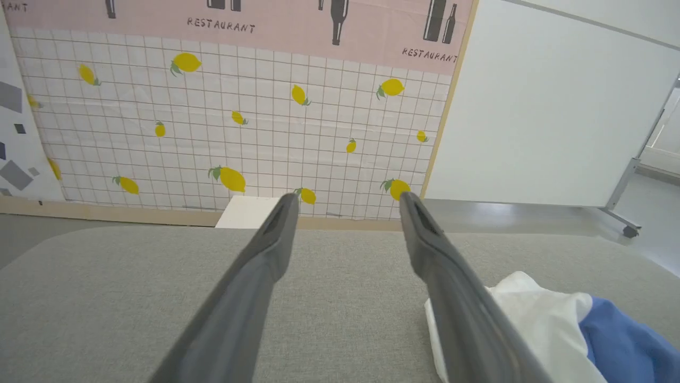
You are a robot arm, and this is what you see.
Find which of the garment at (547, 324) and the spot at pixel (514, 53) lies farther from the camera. the spot at pixel (514, 53)
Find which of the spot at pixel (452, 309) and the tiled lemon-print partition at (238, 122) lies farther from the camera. the tiled lemon-print partition at (238, 122)
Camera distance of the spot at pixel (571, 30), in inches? about 36.3in
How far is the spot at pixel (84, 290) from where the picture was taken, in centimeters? about 27.3cm
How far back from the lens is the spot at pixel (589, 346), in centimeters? about 18.8cm
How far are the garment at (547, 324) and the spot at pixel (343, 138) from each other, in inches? about 28.0in
